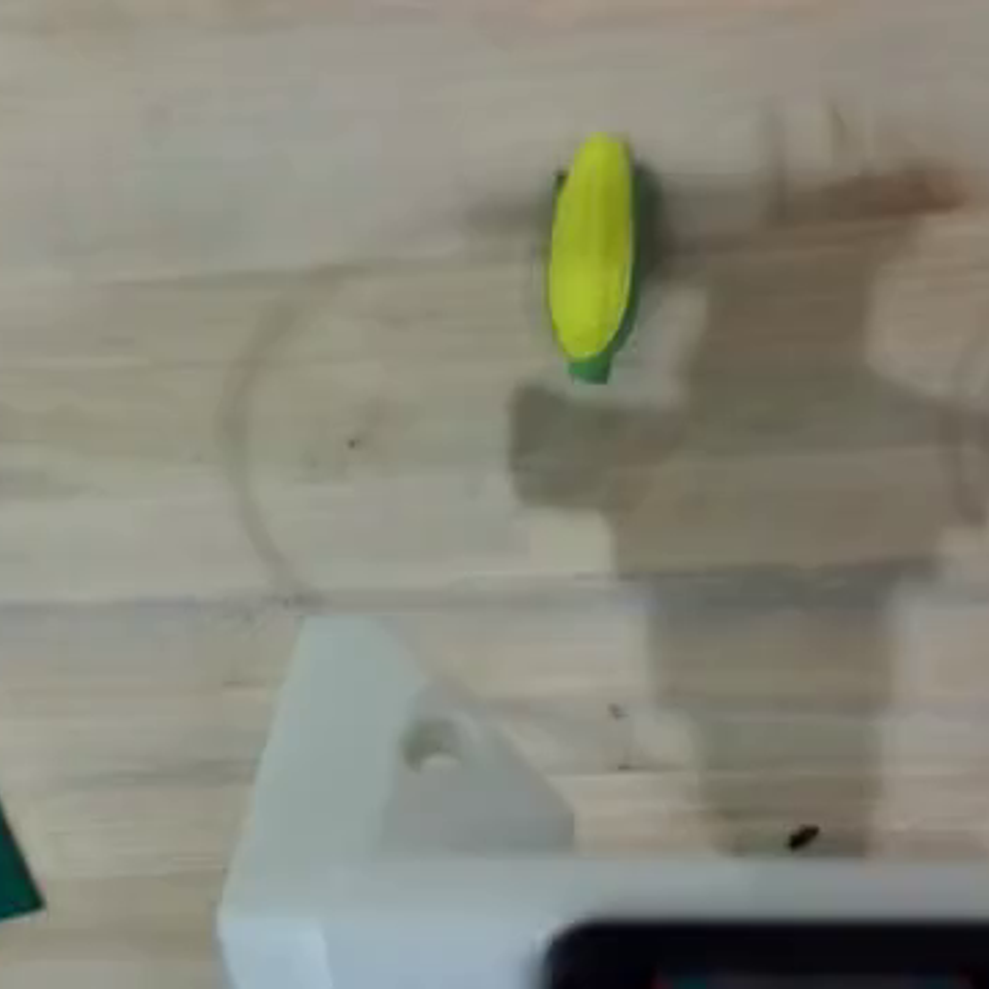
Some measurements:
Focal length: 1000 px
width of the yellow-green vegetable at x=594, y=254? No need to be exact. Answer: 0.03m
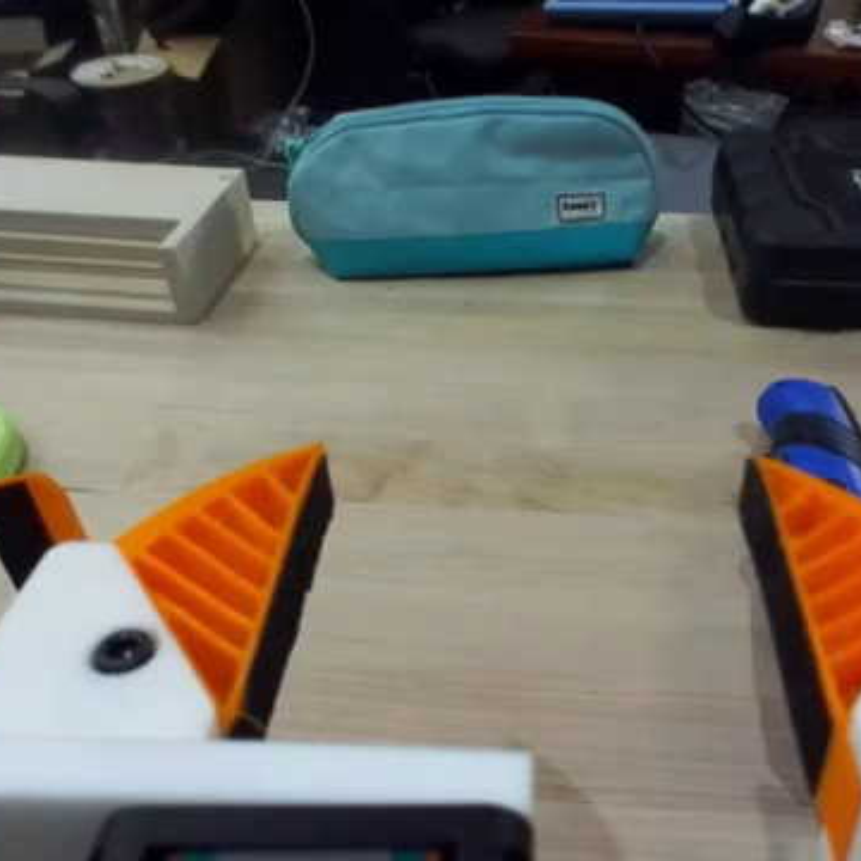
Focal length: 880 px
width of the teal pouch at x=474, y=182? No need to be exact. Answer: 0.11m
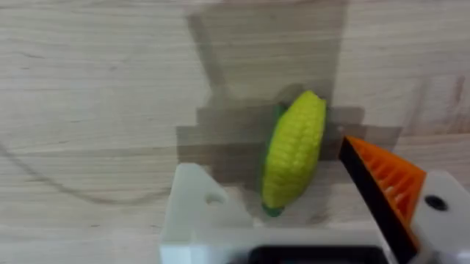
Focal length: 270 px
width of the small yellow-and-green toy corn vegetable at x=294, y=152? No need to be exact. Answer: 0.03m
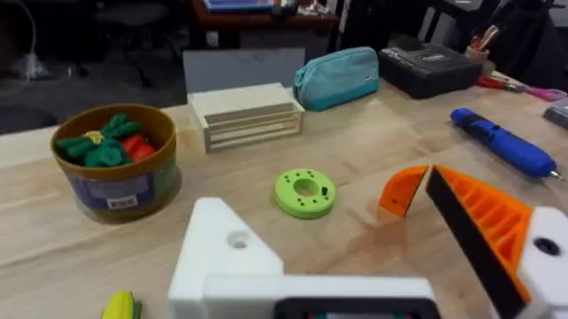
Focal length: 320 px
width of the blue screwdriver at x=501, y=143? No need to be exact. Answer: 0.05m
